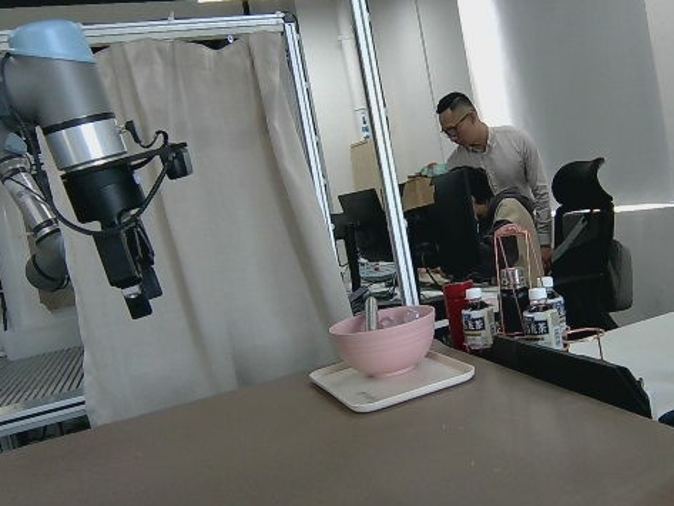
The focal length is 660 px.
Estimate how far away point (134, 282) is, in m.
0.65
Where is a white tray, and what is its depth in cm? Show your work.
Pixel: (364, 394)
Endpoints: (327, 390), (474, 371)
Size in pixels = sqrt((474 - 327)^2 + (390 - 371)^2) = 148 px
Real size ≈ 26.4 cm
Depth = focal length * real size / size in pixels = 660 * 26.4 / 148 = 117.7 cm
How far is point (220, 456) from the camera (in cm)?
92.5
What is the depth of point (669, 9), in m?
3.10
